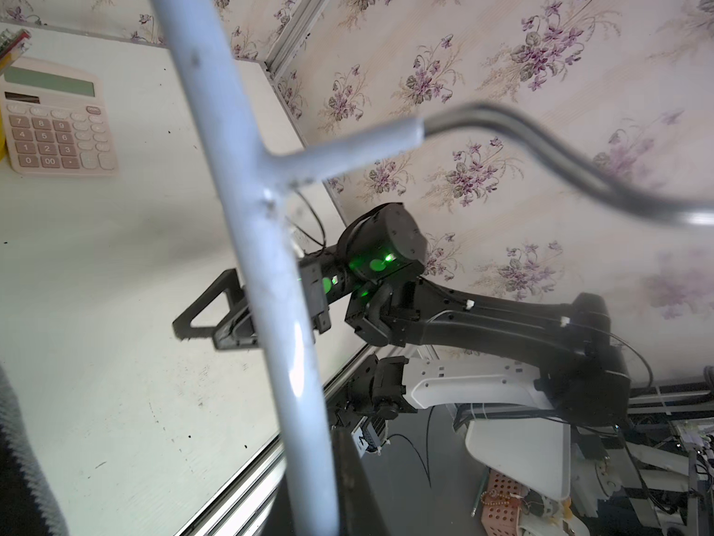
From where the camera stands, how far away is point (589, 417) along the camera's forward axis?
14.34 inches

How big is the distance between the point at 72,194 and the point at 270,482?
485 millimetres

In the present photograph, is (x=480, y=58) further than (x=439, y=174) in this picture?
No

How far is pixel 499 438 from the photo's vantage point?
2.773 ft

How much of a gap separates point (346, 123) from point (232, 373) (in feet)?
2.11

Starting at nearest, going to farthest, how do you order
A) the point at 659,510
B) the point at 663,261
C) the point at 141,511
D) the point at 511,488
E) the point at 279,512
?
the point at 279,512
the point at 141,511
the point at 663,261
the point at 659,510
the point at 511,488

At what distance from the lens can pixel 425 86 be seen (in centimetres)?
70.9

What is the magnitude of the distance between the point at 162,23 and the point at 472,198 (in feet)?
2.46

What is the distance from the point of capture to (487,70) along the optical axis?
0.65 metres

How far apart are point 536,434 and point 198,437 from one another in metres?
0.82

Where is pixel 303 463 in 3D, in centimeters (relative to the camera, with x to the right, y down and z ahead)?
(-1.1, 3.6, 6.0)

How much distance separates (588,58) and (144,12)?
80.3 centimetres

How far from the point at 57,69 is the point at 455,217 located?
0.76 m

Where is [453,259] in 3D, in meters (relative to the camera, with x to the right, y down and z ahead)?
(0.231, -0.020, 0.798)

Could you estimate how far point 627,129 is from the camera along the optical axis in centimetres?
57.6

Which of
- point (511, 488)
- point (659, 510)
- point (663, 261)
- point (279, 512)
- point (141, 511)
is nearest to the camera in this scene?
point (279, 512)

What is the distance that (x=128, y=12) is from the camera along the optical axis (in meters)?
0.53

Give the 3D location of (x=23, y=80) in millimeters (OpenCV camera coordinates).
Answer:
(-445, -235, 370)

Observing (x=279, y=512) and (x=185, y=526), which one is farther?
(x=185, y=526)

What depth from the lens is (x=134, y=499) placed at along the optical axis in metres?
0.34

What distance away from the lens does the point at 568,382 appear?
35.8 cm

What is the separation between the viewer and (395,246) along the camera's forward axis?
290mm
